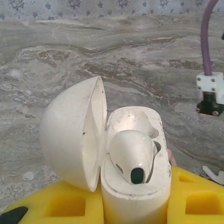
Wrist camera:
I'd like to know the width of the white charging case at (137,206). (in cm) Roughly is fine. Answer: 4cm
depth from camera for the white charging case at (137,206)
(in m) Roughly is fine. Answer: 0.06m
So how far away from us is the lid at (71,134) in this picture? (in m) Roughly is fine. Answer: 0.06m
